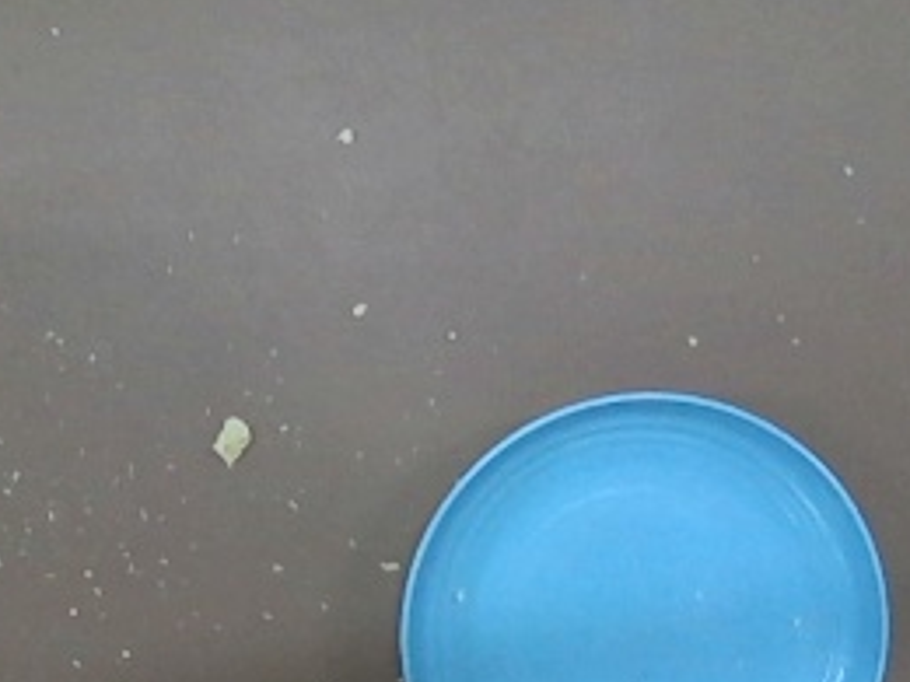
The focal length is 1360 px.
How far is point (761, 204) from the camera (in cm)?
55.6
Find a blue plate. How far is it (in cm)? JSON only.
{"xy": [649, 582], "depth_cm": 57.2}
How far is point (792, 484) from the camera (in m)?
0.559
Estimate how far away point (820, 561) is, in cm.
56.6
